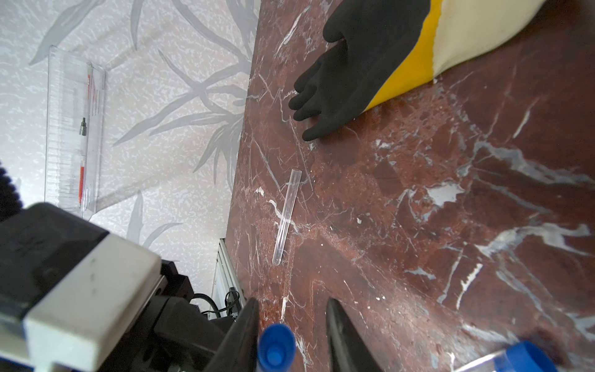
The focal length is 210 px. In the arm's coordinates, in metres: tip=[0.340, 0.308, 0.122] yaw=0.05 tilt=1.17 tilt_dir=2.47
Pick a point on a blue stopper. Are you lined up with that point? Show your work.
Blue stopper: at (277, 340)
Going straight down, the gripper lands at: (291, 306)
Offset right in the image: about 0.004 m
Offset up in the image: about -0.009 m
Image right, in the arm's axes = (cos(yaw), sin(yaw)) = (cos(0.05), sin(0.05)) = (0.999, 0.050)
Image up, in the arm's axes = (-sin(yaw), cos(yaw)) = (-0.050, 0.999)
Move = offset right * image right + offset up * image up = 0.004 * (0.999, 0.050) + (-0.009) * (-0.050, 0.999) = (0.004, -0.009) m
New position = tip + move = (0.340, 0.308) + (0.004, -0.009) = (0.344, 0.299) m
Length of the move = sqrt(0.004^2 + (-0.009)^2) = 0.010 m
Lined up (within 0.02 m)? 0.010 < 0.02, so yes
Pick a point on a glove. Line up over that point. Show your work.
Glove: at (401, 40)
Going straight down, the gripper lands at: (291, 306)
Offset right in the image: about 0.010 m
Offset up in the image: about 0.166 m
Image right, in the arm's axes = (cos(yaw), sin(yaw)) = (cos(0.05), sin(0.05)) = (0.999, 0.050)
Image up, in the arm's axes = (-sin(yaw), cos(yaw)) = (-0.050, 0.999)
Move = offset right * image right + offset up * image up = 0.010 * (0.999, 0.050) + 0.166 * (-0.050, 0.999) = (0.002, 0.166) m
New position = tip + move = (0.340, 0.308) + (0.002, 0.166) = (0.342, 0.474) m
Length of the move = sqrt(0.002^2 + 0.166^2) = 0.166 m
Already lined up (within 0.02 m)? 0.166 >= 0.02, so no
